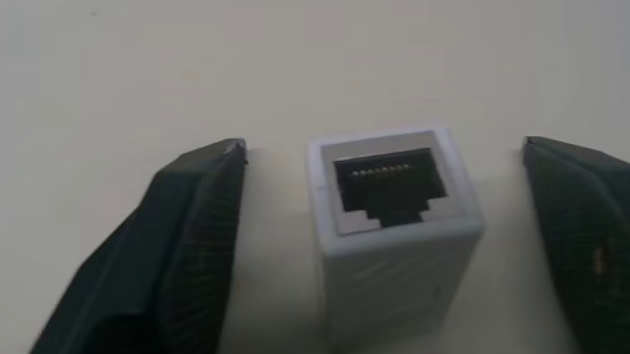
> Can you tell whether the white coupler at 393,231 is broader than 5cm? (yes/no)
No
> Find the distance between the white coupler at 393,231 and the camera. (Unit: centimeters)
6.9cm
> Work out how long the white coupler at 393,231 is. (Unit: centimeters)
3.4cm
